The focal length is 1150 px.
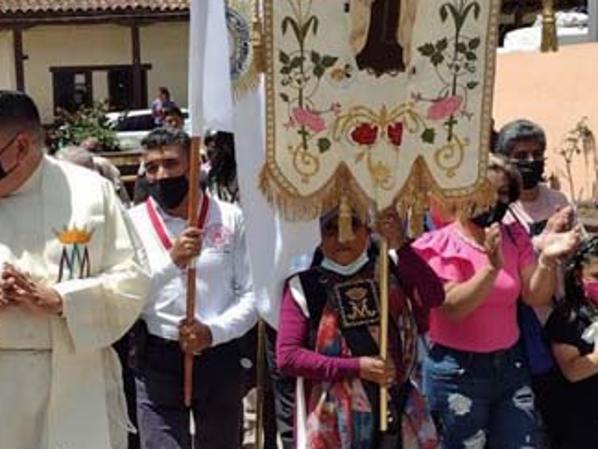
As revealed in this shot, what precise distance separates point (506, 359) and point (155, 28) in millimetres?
20375

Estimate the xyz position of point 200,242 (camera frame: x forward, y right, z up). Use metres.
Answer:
(4.16, -0.36, -0.07)

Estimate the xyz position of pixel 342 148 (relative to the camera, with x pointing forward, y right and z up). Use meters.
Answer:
(4.13, 0.14, 0.26)

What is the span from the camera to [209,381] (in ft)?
14.4

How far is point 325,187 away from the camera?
4123mm

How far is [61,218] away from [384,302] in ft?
3.71

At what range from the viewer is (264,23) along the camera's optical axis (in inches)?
161

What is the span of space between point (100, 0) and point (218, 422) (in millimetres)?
20146

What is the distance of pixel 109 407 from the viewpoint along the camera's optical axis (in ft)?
11.8

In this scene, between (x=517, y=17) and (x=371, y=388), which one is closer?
(x=371, y=388)

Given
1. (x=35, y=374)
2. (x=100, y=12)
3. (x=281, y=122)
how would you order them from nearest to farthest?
(x=35, y=374) < (x=281, y=122) < (x=100, y=12)

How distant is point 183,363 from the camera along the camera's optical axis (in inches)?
168

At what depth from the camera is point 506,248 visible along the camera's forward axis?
4619 millimetres

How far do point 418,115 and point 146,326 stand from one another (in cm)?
129

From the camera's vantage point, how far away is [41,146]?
3.59m

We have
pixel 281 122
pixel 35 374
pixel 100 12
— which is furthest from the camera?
pixel 100 12

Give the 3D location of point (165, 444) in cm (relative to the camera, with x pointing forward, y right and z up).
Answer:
(418, -49, -81)

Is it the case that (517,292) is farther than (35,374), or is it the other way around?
(517,292)

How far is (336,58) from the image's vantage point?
4152 millimetres

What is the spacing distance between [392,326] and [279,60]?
101cm

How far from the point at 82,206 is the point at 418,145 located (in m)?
1.27

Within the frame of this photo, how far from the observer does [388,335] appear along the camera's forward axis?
4016 mm

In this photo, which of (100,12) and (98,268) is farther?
(100,12)
